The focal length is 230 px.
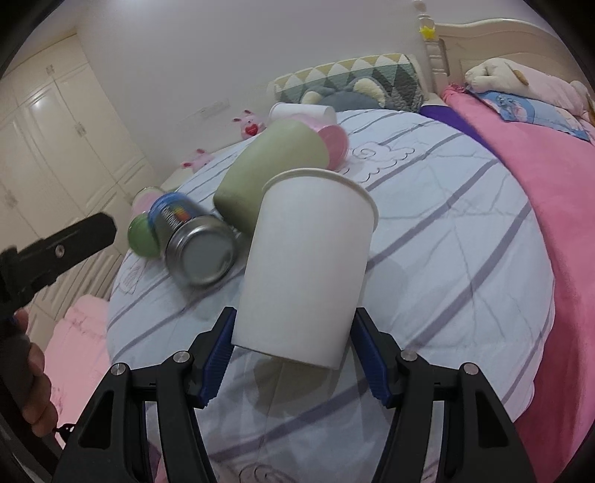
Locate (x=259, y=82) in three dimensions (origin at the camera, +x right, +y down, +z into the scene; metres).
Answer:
(-0.186, -0.934, 0.983)

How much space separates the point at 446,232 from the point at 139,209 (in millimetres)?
308

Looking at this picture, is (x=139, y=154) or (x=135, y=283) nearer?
(x=135, y=283)

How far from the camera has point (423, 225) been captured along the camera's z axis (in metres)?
0.144

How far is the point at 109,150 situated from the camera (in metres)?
1.257

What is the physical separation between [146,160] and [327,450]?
7.303 feet

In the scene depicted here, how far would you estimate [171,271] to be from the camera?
159 millimetres

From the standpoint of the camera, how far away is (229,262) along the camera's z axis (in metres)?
0.189

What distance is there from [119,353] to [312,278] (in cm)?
22.3

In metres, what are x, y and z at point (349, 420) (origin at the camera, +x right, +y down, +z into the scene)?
(0.026, 0.078, 0.085)

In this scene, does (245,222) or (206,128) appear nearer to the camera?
(245,222)

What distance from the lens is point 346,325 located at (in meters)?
0.097

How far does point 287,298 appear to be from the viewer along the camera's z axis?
0.089 metres

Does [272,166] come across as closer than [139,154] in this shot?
Yes

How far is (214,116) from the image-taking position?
1218mm

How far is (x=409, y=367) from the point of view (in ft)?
0.215

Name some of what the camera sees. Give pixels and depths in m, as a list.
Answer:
- striped cloth [465,259]: 0.113 m
- white paper cup [305,259]: 0.094 m

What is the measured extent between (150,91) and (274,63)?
0.950m
